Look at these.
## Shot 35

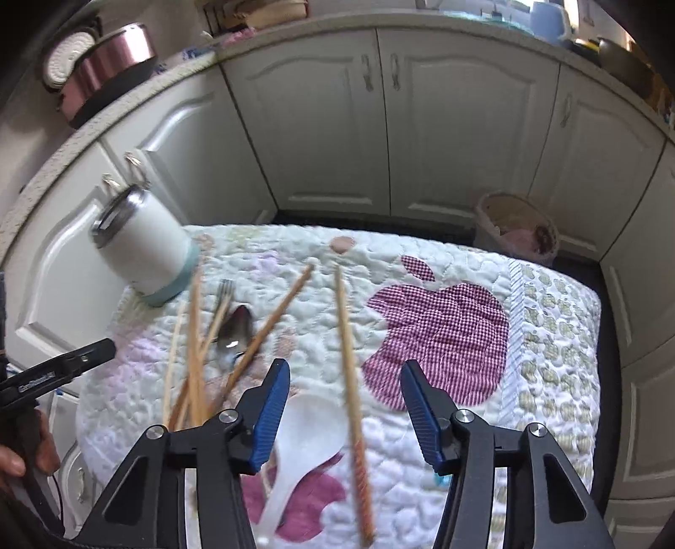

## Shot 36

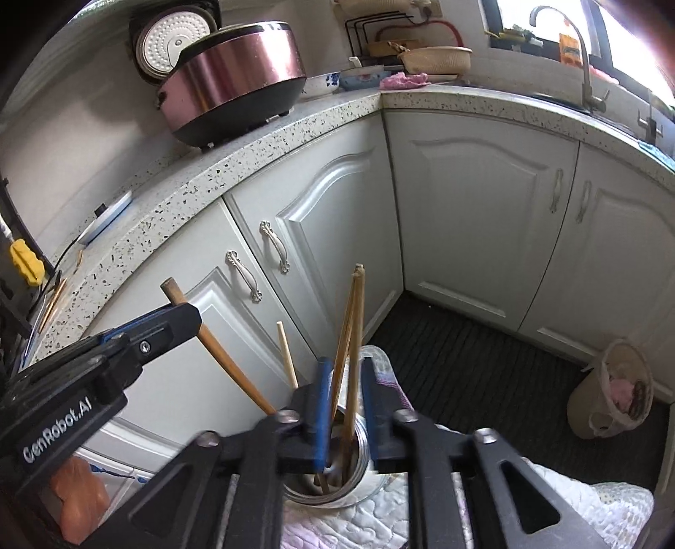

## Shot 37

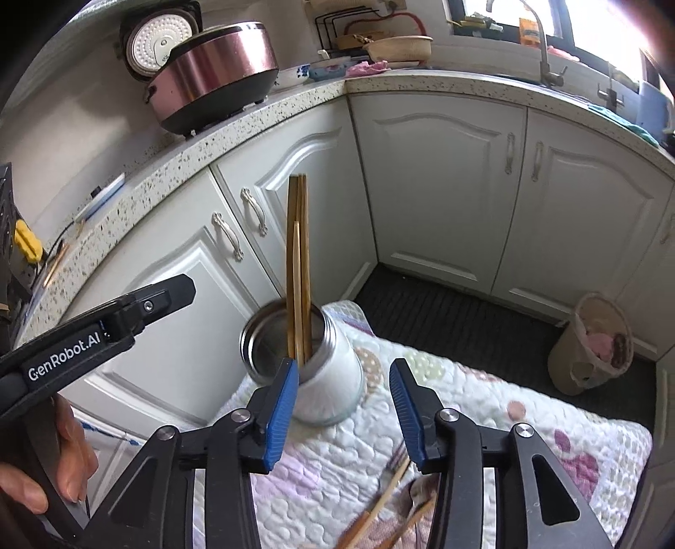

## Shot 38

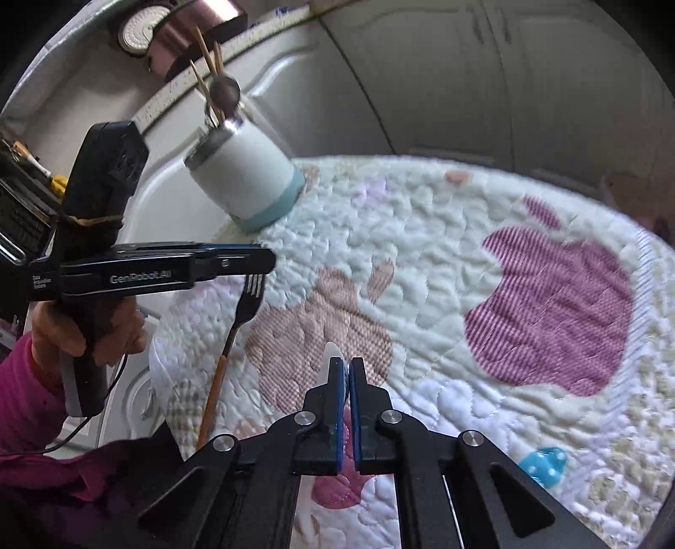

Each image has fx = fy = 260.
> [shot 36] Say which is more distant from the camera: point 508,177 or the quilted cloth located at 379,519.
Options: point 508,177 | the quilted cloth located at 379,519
point 508,177
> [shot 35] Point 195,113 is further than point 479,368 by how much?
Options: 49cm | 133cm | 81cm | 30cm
30cm
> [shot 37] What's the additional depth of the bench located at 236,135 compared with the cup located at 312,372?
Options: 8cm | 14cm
14cm
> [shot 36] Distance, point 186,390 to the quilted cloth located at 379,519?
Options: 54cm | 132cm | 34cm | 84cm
34cm
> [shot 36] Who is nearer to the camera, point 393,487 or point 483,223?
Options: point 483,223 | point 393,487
point 393,487
